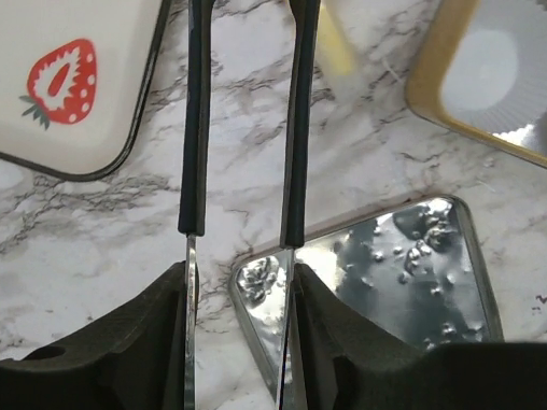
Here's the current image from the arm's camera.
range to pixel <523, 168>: 0.30 metres
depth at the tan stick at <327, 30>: 0.27 metres
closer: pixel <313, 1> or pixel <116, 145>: pixel <313, 1>
